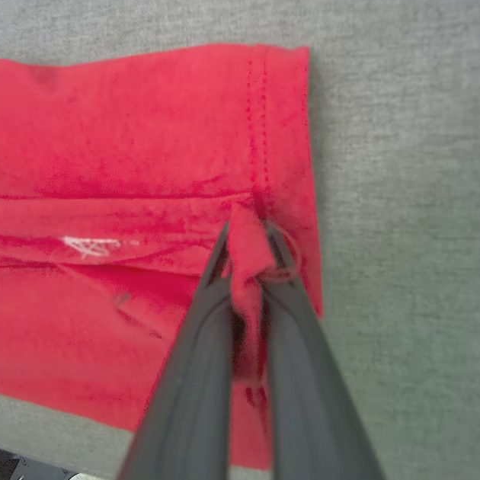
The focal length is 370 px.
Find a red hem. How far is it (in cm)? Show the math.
Position in the image: (286, 127)
Edges: (266, 183), (314, 180)
Size in pixels = sqrt((314 - 266)**2 + (183 - 180)**2) = 48 px
Actual size ~ 1.4 cm
Distance = focal length * actual size / size in pixels = 370 * 1.4 / 48 = 10.8 cm
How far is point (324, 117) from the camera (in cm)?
11.0
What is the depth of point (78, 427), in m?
0.154
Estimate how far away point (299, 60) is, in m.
0.108
